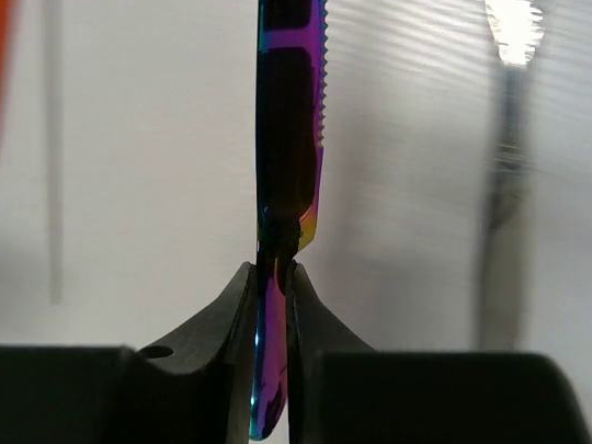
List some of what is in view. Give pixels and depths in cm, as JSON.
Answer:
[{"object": "iridescent purple-blue knife", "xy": [291, 120], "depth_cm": 11.6}, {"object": "silver utensil", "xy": [507, 174], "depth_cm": 17.2}]

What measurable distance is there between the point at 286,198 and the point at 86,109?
0.15 metres

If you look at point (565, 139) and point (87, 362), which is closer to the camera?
point (87, 362)

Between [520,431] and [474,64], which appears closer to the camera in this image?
[520,431]

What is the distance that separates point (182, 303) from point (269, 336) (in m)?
0.12

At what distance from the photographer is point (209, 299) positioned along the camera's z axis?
23.0 cm

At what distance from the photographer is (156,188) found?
0.22 metres

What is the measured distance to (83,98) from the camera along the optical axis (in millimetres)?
219

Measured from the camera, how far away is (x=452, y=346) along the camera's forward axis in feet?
0.65

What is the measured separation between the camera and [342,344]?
0.258 feet

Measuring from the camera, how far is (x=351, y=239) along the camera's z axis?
0.649 feet

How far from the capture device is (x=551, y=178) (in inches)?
6.58

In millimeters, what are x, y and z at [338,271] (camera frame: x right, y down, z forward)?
(20, 23, 204)

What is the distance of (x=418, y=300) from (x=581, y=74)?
110 mm

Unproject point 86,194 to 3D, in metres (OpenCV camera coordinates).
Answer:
(-0.116, -0.015, 0.235)

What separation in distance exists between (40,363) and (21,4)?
248 mm

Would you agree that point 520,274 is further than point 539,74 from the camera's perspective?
Yes

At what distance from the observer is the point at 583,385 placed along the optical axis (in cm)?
18.5
